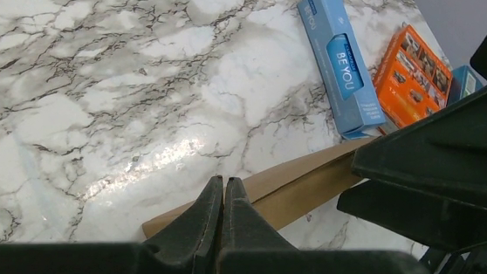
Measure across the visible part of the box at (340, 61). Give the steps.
Real size ≈ 4.6 cm
Endpoints: (319, 69), (361, 54)
Size in pixels = sqrt((361 - 319)^2 + (69 - 54)^2) = 45 px
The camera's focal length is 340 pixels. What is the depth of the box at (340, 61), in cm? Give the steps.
Distance from the camera = focal length * real size / size in pixels = 340 * 4.6 / 45 = 34.8 cm
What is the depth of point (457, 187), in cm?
14.8
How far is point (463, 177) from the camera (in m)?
0.151
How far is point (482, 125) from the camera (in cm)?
15.8
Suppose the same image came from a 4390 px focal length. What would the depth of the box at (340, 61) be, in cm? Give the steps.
Distance from the camera = focal length * real size / size in pixels = 4390 * 4.6 / 45 = 448.8 cm
